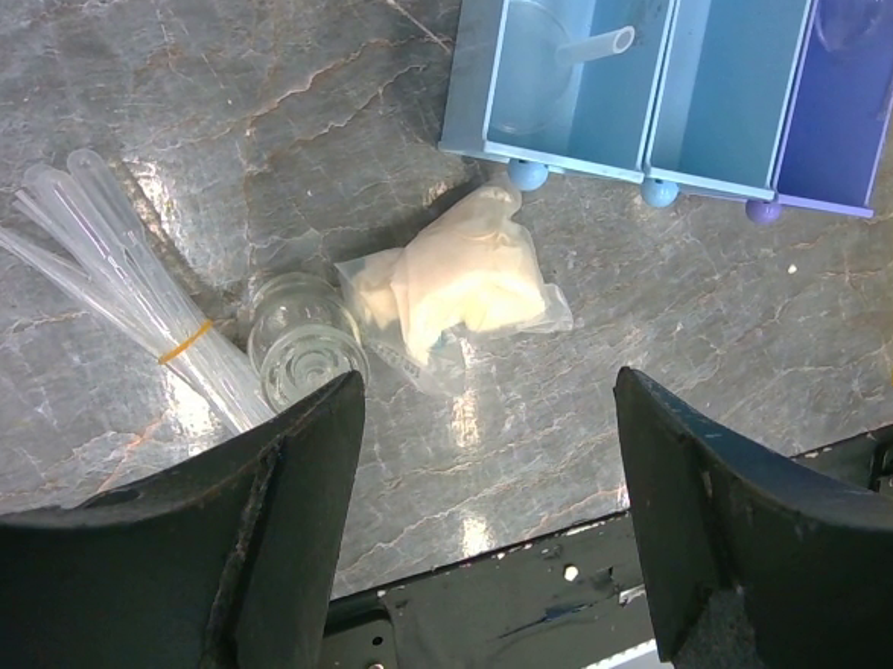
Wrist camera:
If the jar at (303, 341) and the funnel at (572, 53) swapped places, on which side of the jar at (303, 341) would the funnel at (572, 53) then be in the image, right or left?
left
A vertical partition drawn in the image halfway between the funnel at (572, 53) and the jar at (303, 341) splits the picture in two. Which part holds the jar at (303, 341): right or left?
left
